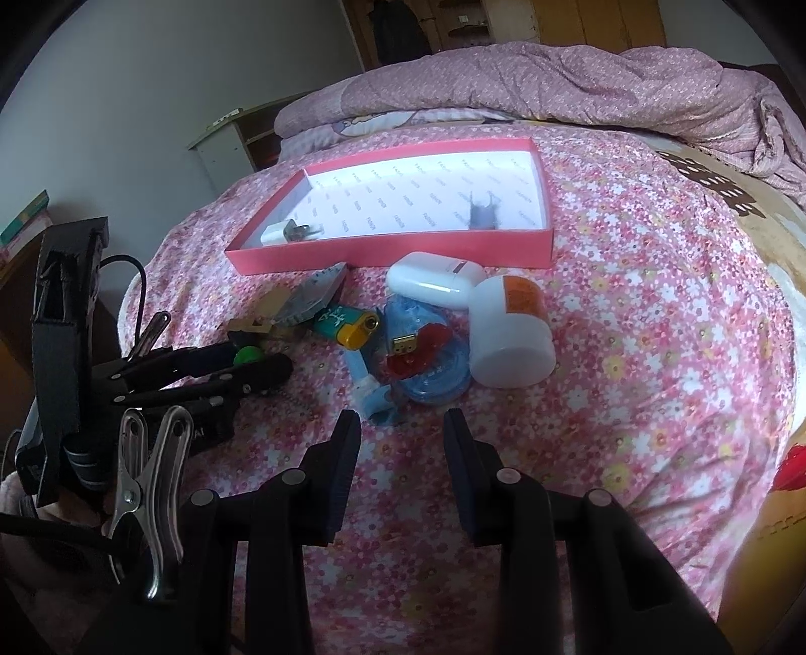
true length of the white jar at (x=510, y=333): 5.4 cm.
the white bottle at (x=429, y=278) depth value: 16.9 cm.
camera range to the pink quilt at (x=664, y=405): 11.0 cm.
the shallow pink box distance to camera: 28.8 cm.
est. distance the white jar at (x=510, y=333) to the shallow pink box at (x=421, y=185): 22.6 cm.
